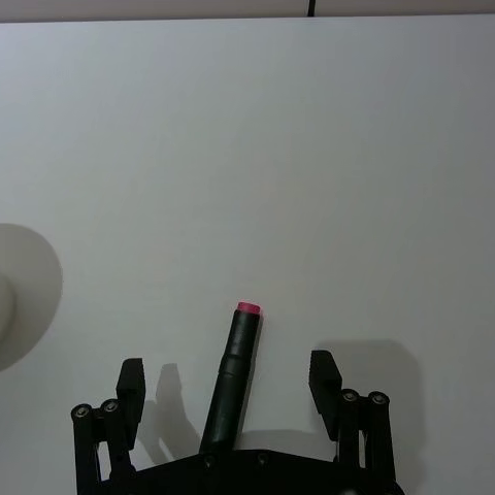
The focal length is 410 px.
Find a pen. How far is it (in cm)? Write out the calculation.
Position in the image: (236, 367)
Edges: (218, 376), (251, 384)
Apparent size = √((251 − 218)² + (384 − 376)²) = 34 px
Actual size ≈ 1.8 cm
Distance from the camera = focal length × actual size ÷ apparent size = 410 × 1.8 ÷ 34 = 21.7 cm
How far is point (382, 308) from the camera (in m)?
0.226
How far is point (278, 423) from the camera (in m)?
0.208
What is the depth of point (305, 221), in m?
0.250
